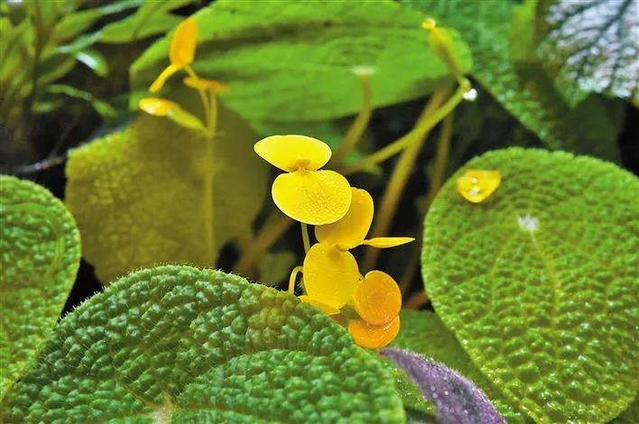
Which has the larger distance to the camera, the yellow flower at pixel 337,256 or the green leaf at pixel 163,193?
The green leaf
How far away does the thin green stem at pixel 402,175 sit from the point where this was shot? A rough figure will do. Don't use digits.
Thirty-one centimetres
Camera distance of the spot at 592,188? A rough figure will do. Don't use digits.
Twenty-seven centimetres
Camera-to-spot at 129,166 range? A rough figure will do. Don't use digits.
Twenty-nine centimetres
